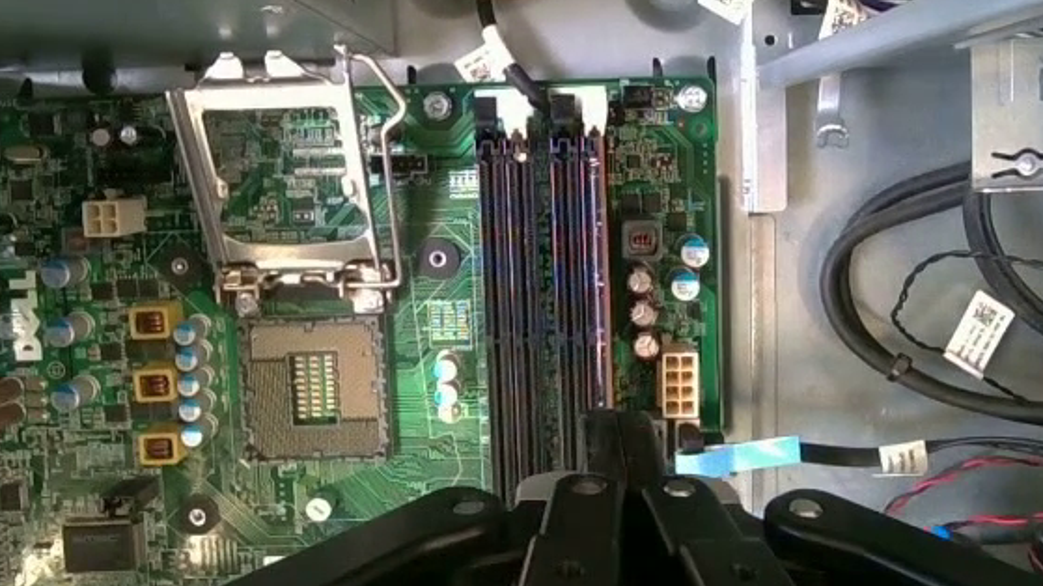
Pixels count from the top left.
What would you say the width of the bare processor socket at (314, 383) is?
=> 1.6 inches
